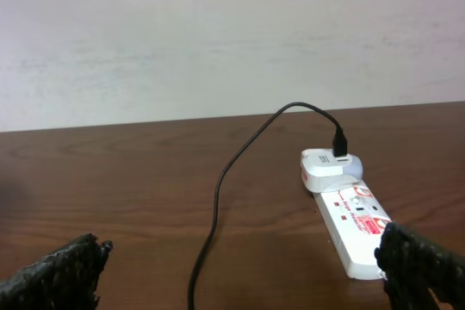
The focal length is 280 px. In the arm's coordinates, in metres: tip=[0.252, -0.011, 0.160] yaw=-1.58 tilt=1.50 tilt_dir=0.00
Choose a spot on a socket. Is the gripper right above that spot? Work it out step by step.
Socket: pixel (350, 225)
Where the gripper would land: below the image
Offset right in the image ≈ 0.116 m
Offset up in the image ≈ 0.159 m
Image right, in the arm's axes = (cos(yaw), sin(yaw)) = (cos(-1.58), sin(-1.58)) = (-0.009, -1.000)
Image up, in the arm's axes = (-sin(yaw), cos(yaw)) = (1.000, -0.009)
Move = offset right * image right + offset up * image up = 0.116 * (-0.009, -1.000) + 0.159 * (1.000, -0.009) = (0.158, -0.117) m
New position = tip + move = (0.252, -0.011) + (0.158, -0.117) = (0.410, -0.128) m
Length of the move = sqrt(0.158^2 + (-0.117)^2) = 0.197 m
Lined up (within 0.02 m)? 0.197 >= 0.02, so no
